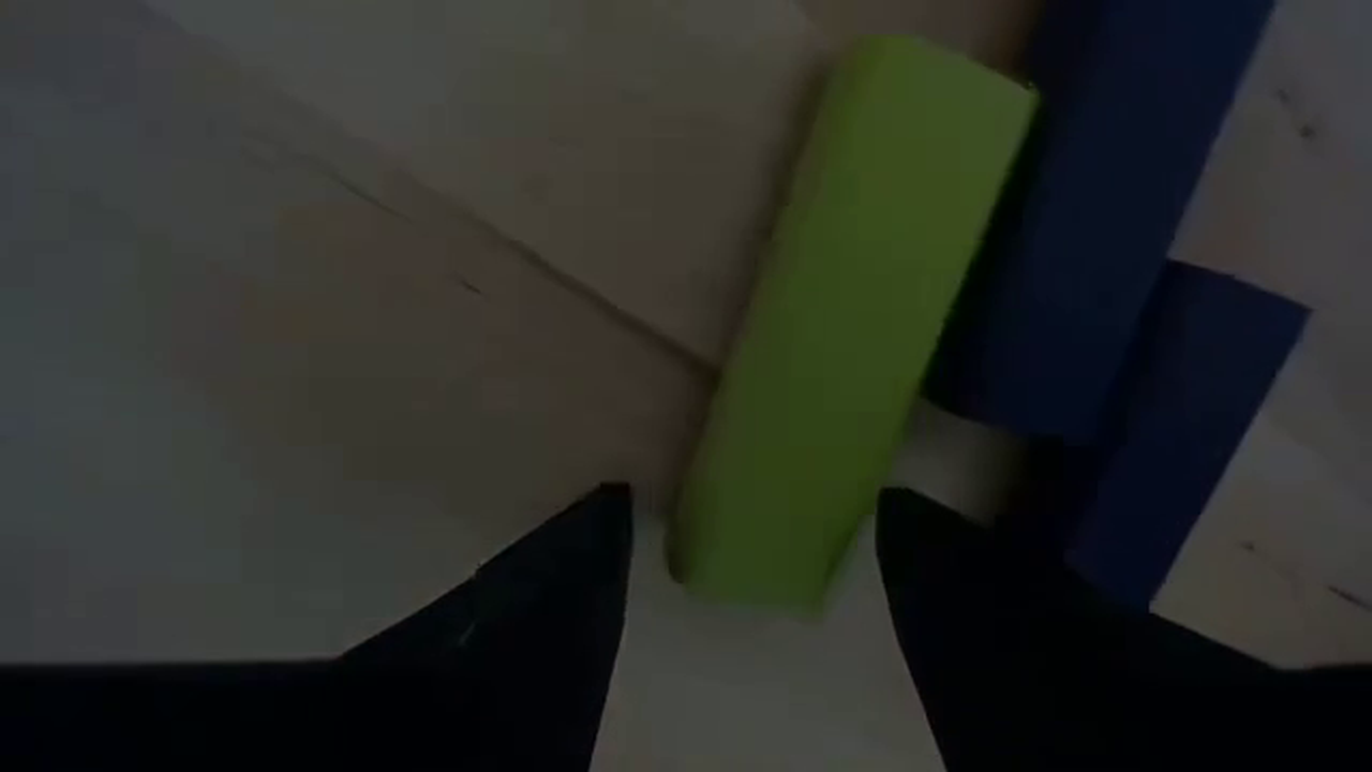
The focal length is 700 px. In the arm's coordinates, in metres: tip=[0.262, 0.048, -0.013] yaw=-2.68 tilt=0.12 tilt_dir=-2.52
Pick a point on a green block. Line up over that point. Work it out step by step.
Green block: at (922, 121)
Where the gripper would land: (760, 509)
Offset right in the image ~ 0.013 m
Offset up in the image ~ 0.056 m
Image right, in the arm's axes = (cos(yaw), sin(yaw)) = (cos(-2.68), sin(-2.68)) = (-0.895, -0.445)
Image up, in the arm's axes = (-sin(yaw), cos(yaw)) = (0.445, -0.895)
Move = offset right * image right + offset up * image up = 0.013 * (-0.895, -0.445) + 0.056 * (0.445, -0.895) = (0.013, -0.056) m
Target = tip + move = (0.262, 0.048) + (0.013, -0.056) = (0.275, -0.008) m
Length of the move = sqrt(0.013**2 + (-0.056)**2) = 0.057 m
Already lined up (within 0.02 m)? 0.057 >= 0.02, so no
